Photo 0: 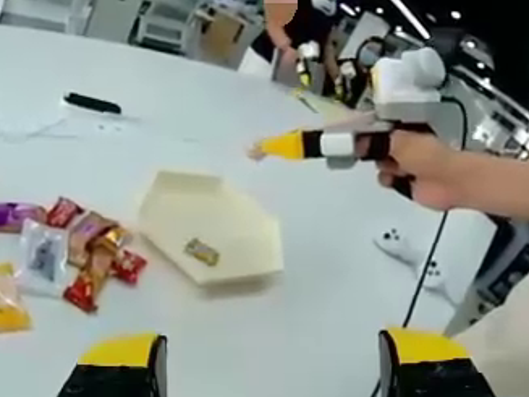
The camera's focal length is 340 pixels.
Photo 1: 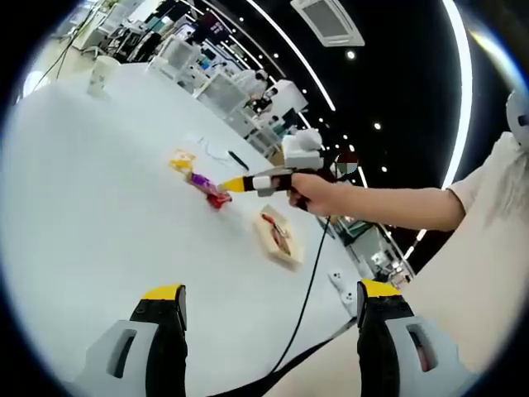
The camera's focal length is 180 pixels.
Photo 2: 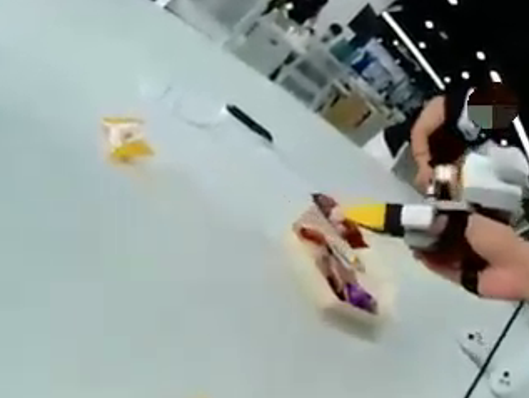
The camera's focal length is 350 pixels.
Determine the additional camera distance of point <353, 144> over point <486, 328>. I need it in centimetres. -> 59.1
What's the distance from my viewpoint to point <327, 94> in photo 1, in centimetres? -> 367.0
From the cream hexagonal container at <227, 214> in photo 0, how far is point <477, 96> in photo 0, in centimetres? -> 568.5
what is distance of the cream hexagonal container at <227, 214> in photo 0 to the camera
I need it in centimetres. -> 52.0
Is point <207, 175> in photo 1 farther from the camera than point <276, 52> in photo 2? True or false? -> false
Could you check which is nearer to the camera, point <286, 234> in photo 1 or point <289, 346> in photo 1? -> point <289, 346> in photo 1
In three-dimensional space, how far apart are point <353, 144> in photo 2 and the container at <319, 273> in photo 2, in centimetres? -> 108.2
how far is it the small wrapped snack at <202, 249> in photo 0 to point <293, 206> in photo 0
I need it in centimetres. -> 26.6
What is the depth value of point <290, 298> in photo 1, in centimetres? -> 37.4
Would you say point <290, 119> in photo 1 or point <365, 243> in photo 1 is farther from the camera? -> point <365, 243> in photo 1
